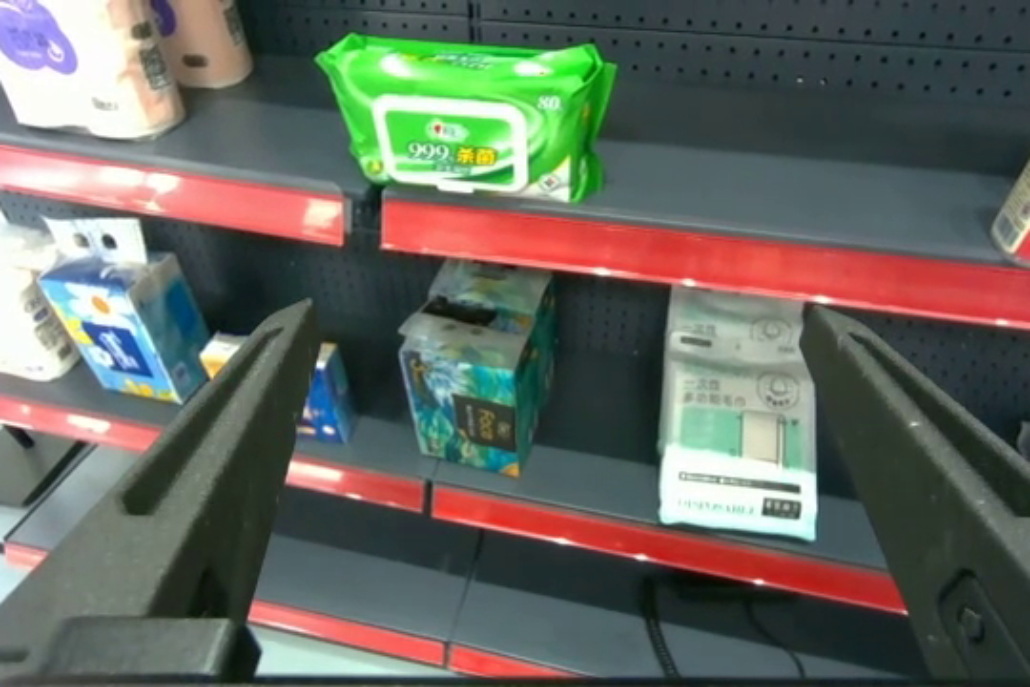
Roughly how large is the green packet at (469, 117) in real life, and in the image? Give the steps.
Physical span ≈ 18.9 cm
Edges: (342, 113), (601, 123)
Apparent span = √((601 - 342)² + (123 - 113)²) = 259 px
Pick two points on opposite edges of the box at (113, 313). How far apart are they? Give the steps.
Physical span ≈ 15.4 cm
Edges: (73, 337), (181, 273)
Apparent span = √((181 - 73)² + (337 - 273)²) = 126 px
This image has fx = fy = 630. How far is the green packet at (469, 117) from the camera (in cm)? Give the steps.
Distance = focal length × physical span / apparent span = 630 × 18.9 / 259 = 46.0 cm
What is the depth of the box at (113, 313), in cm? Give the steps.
Distance = focal length × physical span / apparent span = 630 × 15.4 / 126 = 77.0 cm
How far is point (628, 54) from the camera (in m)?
0.65
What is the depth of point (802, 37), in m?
0.61
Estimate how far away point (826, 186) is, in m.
0.50
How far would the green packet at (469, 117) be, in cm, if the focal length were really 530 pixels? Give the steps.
Distance = focal length × physical span / apparent span = 530 × 18.9 / 259 = 38.7 cm
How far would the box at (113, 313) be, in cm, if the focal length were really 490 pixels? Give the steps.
Distance = focal length × physical span / apparent span = 490 × 15.4 / 126 = 59.9 cm
